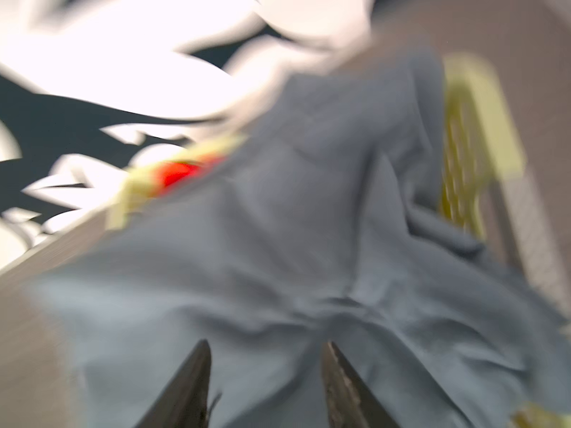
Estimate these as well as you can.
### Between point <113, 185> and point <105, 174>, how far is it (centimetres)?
Around 3.0 centimetres.

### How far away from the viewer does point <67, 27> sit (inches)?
Roughly 7.6 inches.

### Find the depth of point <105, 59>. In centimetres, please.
22.3 centimetres, roughly.

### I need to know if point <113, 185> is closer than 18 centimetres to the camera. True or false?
False.

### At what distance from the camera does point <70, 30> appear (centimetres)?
Looks like 19.6 centimetres.

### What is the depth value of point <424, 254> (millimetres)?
Roughly 123 millimetres from the viewpoint.

